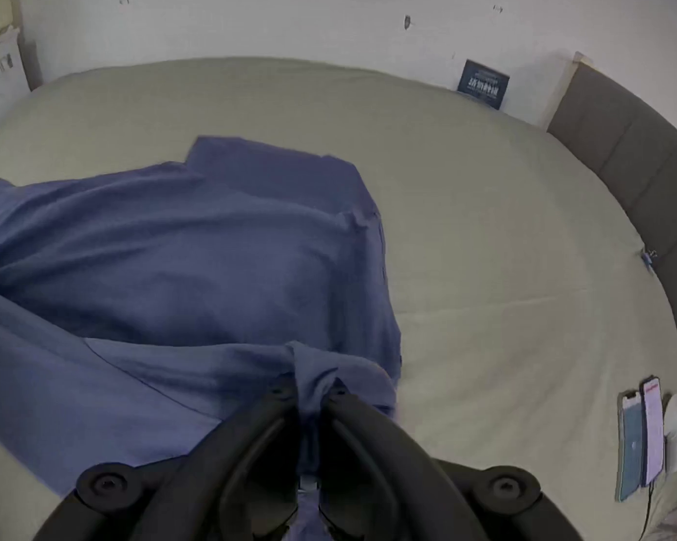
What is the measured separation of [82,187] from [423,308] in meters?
0.374

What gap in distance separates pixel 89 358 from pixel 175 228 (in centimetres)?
12.8

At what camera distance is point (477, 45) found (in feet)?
2.007

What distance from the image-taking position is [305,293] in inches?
7.73

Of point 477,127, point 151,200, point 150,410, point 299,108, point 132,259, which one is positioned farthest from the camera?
point 477,127

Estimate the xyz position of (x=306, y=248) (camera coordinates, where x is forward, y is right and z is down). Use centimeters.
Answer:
(21.3, -2.5, -1.7)

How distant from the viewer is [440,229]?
0.957ft

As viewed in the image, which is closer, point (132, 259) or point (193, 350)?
point (193, 350)

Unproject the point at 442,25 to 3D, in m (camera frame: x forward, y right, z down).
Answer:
(0.580, 0.341, -0.733)

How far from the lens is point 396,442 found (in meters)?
0.065

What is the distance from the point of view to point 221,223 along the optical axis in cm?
21.2

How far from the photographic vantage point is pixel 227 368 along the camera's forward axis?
153mm

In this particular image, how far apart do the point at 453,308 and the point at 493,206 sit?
19.4 centimetres

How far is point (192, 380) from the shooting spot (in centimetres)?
14.9

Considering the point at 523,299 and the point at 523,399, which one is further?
the point at 523,299

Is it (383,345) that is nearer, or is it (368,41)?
(383,345)

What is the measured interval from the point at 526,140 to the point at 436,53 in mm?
402

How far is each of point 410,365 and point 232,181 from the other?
0.736 ft

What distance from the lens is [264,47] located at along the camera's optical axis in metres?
0.662

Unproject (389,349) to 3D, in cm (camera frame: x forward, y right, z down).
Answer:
(17.7, 3.4, 5.2)

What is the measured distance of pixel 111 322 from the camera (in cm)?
15.7

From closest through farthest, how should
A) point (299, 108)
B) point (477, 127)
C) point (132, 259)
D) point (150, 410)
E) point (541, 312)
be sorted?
point (150, 410) < point (132, 259) < point (541, 312) < point (299, 108) < point (477, 127)

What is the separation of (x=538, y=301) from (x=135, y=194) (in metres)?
0.433
